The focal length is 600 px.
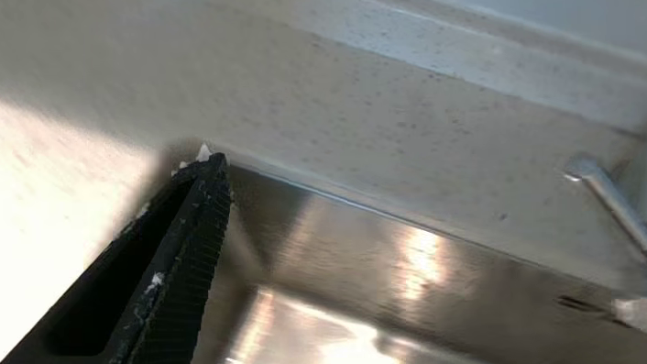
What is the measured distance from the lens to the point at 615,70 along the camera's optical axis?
0.299 meters

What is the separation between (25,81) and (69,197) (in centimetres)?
8.1

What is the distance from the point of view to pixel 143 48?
0.376 meters

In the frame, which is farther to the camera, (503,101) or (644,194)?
(503,101)

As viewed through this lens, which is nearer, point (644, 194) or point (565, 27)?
point (644, 194)

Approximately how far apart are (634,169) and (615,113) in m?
0.051

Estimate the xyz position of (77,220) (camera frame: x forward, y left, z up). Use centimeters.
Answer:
(33.2, 12.8, -2.1)

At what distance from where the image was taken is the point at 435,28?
331 millimetres

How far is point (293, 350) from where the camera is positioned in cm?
50.6

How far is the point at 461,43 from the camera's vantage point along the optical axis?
1.088 ft

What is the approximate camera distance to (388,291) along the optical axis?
0.431 m

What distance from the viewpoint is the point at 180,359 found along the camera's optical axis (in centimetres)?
9.7

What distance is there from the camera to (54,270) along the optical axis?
322 millimetres

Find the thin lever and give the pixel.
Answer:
(617, 212)

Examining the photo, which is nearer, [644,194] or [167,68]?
[644,194]

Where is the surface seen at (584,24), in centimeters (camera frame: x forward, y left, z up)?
(29.0, -13.2, 8.1)

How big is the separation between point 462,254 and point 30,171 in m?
0.241

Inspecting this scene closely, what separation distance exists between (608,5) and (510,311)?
0.658ft
